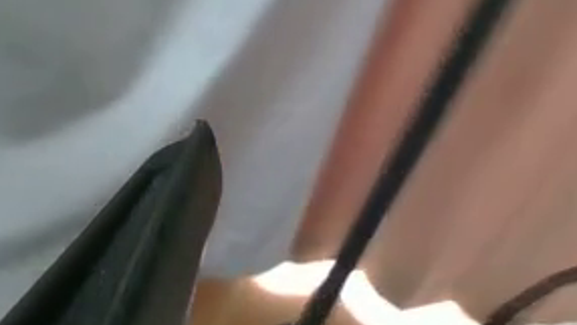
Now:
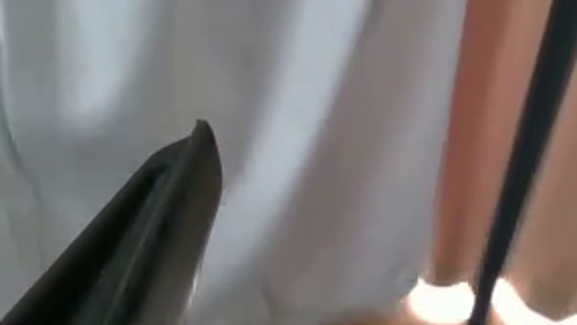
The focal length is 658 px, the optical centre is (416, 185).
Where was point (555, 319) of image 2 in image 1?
[397, 305]
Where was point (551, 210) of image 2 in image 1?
[413, 201]
